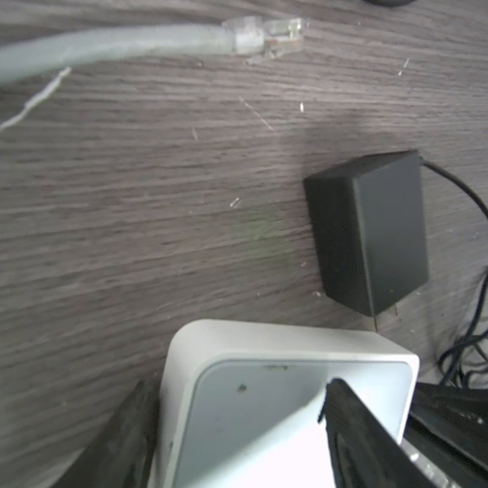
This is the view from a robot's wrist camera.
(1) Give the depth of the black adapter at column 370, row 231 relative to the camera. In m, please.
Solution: 0.097 m
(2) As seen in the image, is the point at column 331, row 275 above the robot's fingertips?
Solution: yes
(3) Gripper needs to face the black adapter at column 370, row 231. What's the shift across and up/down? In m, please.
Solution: right by 0.044 m, up by 0.044 m
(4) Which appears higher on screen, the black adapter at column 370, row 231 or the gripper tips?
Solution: the black adapter at column 370, row 231
